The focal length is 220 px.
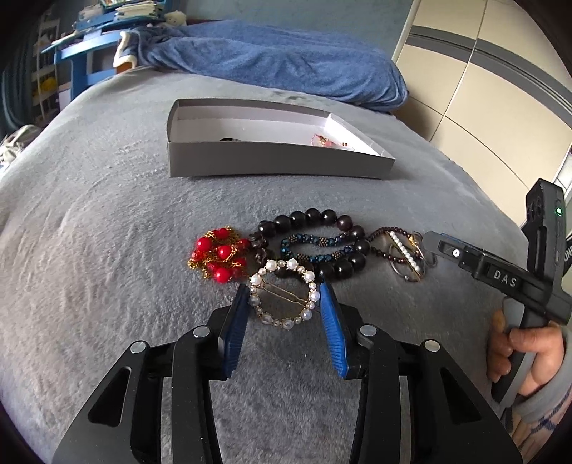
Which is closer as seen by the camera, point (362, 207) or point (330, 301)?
point (330, 301)

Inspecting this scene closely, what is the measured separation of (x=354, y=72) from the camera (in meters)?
0.771

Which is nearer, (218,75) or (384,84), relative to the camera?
(218,75)

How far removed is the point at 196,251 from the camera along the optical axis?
13.2 cm

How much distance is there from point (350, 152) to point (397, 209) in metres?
0.093

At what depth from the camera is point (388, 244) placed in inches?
7.89

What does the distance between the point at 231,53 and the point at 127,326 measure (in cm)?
102.7

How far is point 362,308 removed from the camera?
0.142m

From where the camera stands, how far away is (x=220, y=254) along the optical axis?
0.135 metres

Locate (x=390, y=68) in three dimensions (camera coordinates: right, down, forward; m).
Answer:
(0.525, -0.848, 0.781)

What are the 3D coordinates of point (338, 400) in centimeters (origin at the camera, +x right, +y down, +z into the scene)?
(2.8, 9.0, 9.3)

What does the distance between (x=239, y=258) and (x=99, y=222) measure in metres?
0.124

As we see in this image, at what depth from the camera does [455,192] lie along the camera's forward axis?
40.9cm

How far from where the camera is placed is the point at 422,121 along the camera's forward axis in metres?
1.294

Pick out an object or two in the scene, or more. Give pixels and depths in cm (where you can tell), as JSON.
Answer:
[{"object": "red bead chain", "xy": [218, 257]}, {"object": "round pearl hair clip", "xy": [284, 298], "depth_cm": 12.9}, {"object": "pink chain", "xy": [324, 140]}, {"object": "blue quilt", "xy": [272, 61], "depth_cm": 71.4}, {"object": "blue beaded bracelet", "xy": [315, 248]}, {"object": "grey box", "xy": [272, 166], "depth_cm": 21.4}]

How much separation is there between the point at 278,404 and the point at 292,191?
182 mm

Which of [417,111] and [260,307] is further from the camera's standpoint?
[417,111]

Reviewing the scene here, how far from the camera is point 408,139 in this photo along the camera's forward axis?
0.643m
